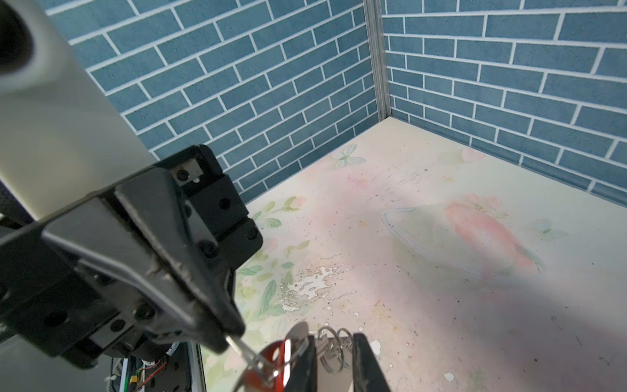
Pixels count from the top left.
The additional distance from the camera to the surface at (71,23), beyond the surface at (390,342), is 120 mm.
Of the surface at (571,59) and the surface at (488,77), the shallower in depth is the surface at (571,59).
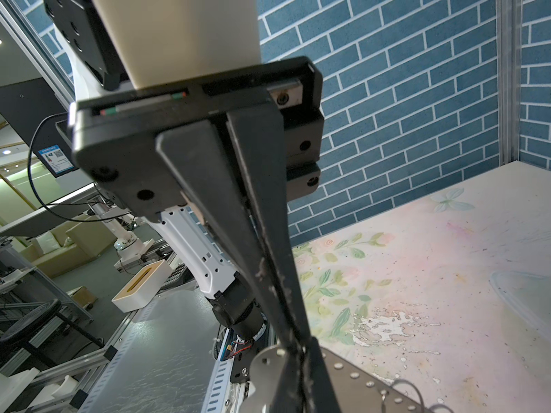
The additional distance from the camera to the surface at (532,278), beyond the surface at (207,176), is 250 mm.
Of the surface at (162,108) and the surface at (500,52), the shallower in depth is the surface at (162,108).
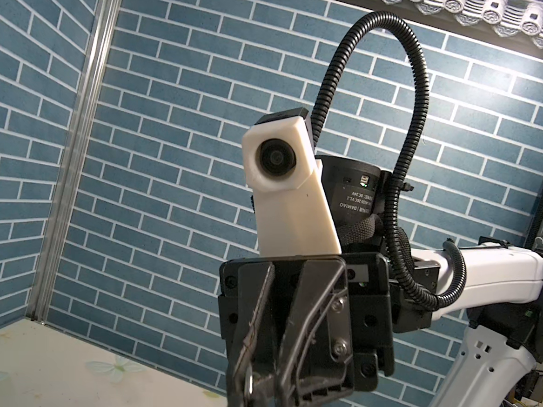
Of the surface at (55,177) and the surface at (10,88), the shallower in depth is the surface at (10,88).
